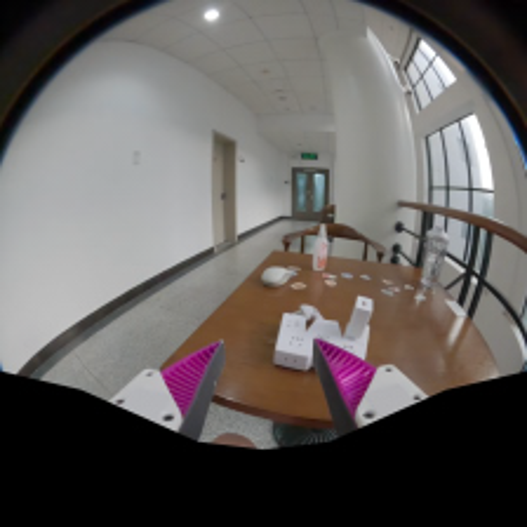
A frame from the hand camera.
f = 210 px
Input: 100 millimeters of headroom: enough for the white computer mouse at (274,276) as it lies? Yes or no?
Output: yes
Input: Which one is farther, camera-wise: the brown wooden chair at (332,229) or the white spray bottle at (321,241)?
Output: Measured from the camera, the farther of the brown wooden chair at (332,229) and the white spray bottle at (321,241) is the brown wooden chair.
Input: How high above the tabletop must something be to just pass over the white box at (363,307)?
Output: The top of the white box at (363,307) is 91 millimeters above the tabletop.
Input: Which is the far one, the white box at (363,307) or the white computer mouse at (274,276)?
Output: Of the pair the white box at (363,307) and the white computer mouse at (274,276), the one farther out is the white computer mouse.
